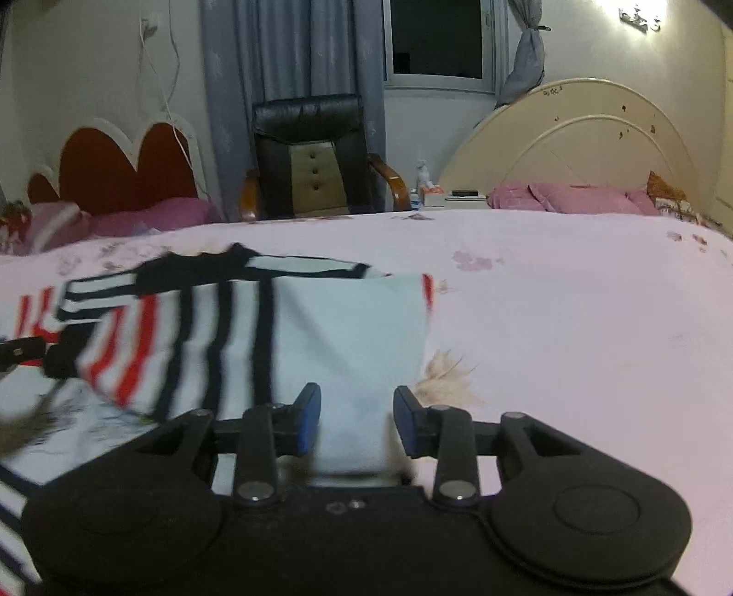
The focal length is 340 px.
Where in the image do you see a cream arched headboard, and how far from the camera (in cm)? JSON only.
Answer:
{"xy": [592, 141], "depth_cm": 137.3}

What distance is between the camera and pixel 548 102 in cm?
129.0

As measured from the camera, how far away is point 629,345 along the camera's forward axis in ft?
0.742

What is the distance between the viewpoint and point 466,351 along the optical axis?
235 millimetres

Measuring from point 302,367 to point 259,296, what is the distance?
86 mm

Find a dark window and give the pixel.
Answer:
(439,36)

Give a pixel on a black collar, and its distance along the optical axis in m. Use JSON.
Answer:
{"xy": [190, 270], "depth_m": 0.331}

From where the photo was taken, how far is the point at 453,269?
322mm

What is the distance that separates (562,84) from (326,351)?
177.7 cm

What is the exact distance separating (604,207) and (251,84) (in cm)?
171.4

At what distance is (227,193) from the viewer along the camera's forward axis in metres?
1.456

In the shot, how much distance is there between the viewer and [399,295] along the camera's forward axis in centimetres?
27.1

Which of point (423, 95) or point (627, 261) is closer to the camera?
point (627, 261)

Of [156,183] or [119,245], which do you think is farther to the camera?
[156,183]

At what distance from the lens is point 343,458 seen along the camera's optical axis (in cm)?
16.0

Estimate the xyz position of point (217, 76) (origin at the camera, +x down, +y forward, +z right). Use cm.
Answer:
(-97.0, 115.4, -63.5)

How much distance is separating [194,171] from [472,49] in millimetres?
1477

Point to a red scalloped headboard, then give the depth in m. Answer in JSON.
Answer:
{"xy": [118, 169], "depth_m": 1.343}

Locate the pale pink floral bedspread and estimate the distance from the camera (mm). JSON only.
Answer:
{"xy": [573, 321], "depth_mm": 256}

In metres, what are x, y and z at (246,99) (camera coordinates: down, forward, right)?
(-0.853, 1.219, -0.502)

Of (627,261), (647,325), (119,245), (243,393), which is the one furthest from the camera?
(119,245)

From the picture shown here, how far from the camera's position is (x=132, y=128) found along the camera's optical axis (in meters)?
1.278
